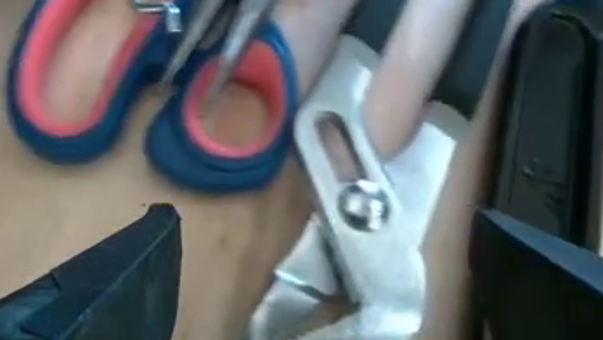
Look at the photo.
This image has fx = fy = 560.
**Question:** The point at (186, 330) and the black C-clamp at (551, 122): which one is nearer to the camera?
**Answer:** The point at (186, 330)

**Question:** Between the point at (326, 184) and the point at (298, 40), which is at greater depth?
**Answer:** The point at (298, 40)

**Question:** How far away does the point at (316, 111) sit from the point where this was shot? Roughly is fine.
**Answer:** 15 cm

**Question:** Identify the one closer to the camera: the point at (144, 155) or the point at (82, 264).
**Answer:** The point at (82, 264)

**Question:** Straight-line distance, the black C-clamp at (551, 122) to the point at (298, 40)? Roughly is fine.
**Answer:** 8 cm

**Question:** Say the depth of the point at (397, 229). Roughly is fine.
**Answer:** 14 cm

**Question:** Please give distance of the point at (397, 229) from the point at (316, 111). Roughly is fine.
**Answer:** 4 cm

